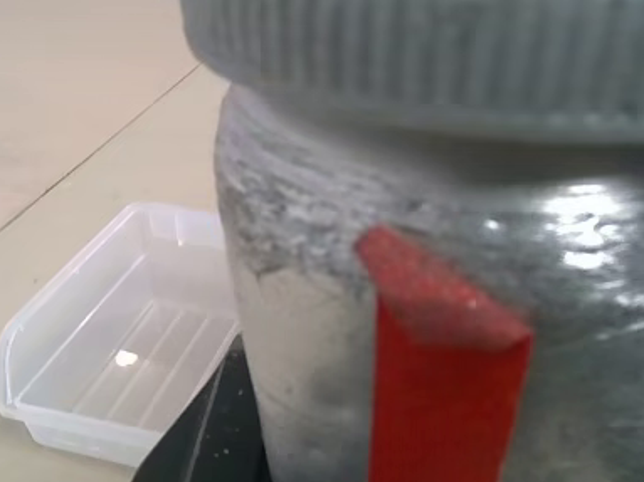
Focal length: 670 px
Q1. Check whether the distance from the camera to point (121, 220) is below 20 cm.
A1. No

Q2. Find the depth of the jar located at (486, 392). Use cm.
A2. About 5.4 cm

Q3. Tell me how far into the scene point (34, 165) sits, measured from the camera. Use cm.
A3. About 41.1 cm

Q4. Is point (175, 476) in excess of 9.5 cm from the lens?
A4. No

